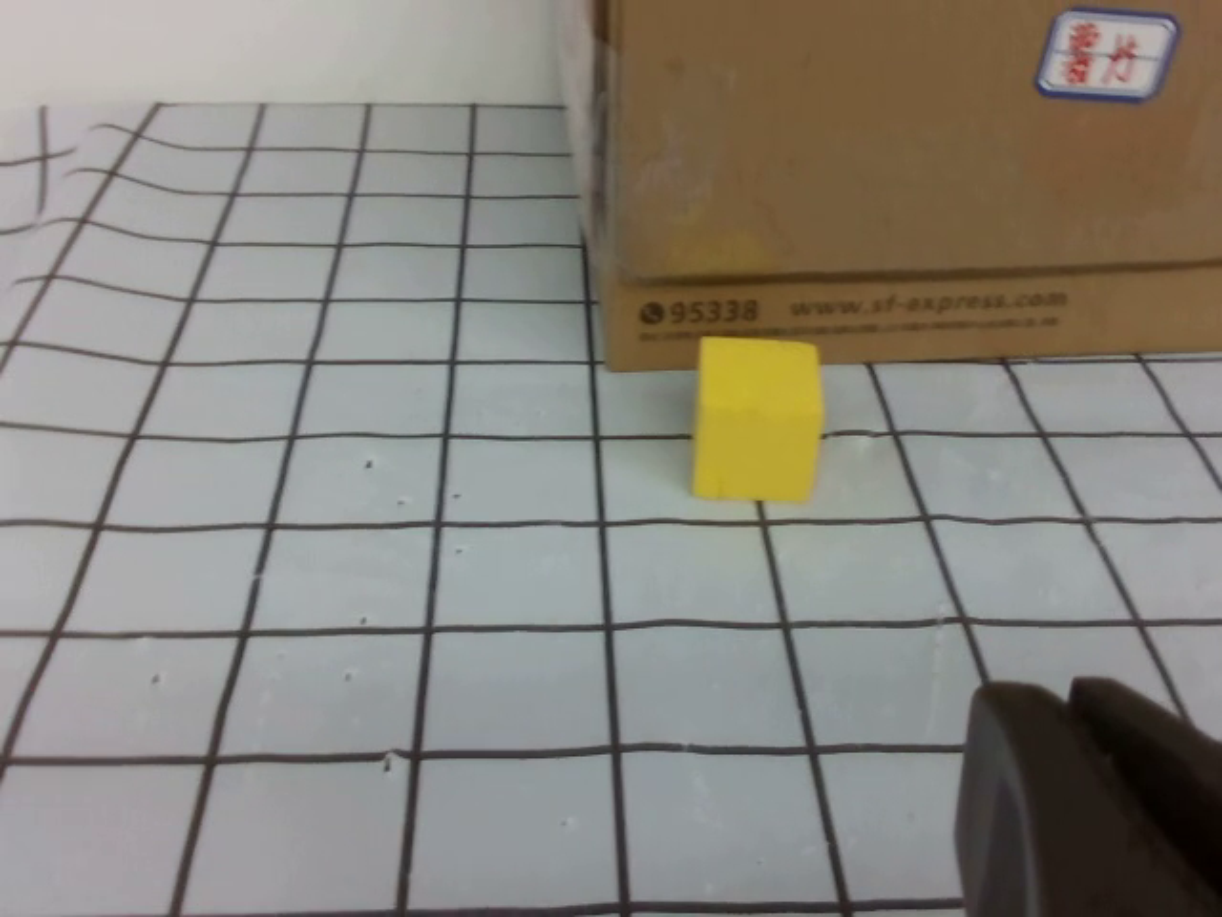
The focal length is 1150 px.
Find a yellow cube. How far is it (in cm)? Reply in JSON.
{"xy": [757, 415], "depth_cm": 33.6}
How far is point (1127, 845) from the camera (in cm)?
8.2
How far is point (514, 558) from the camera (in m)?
0.336
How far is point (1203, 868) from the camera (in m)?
0.083
